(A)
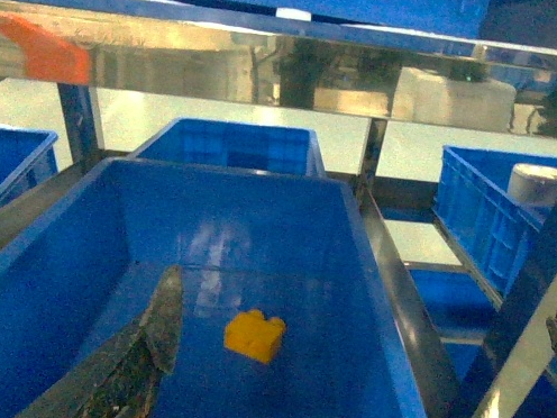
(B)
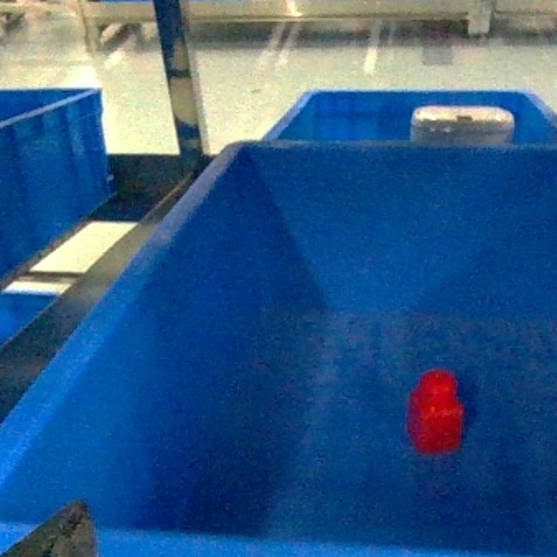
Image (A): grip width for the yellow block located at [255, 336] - 2.8 inches
